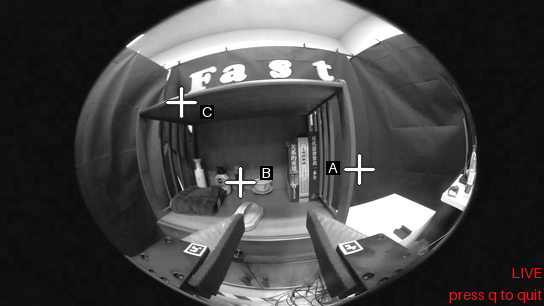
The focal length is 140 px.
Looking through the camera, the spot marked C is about 26.6 centimeters away.
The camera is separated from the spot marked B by 56.4 centimeters.
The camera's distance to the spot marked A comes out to 102.6 centimeters.
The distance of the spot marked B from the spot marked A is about 97.3 centimeters.
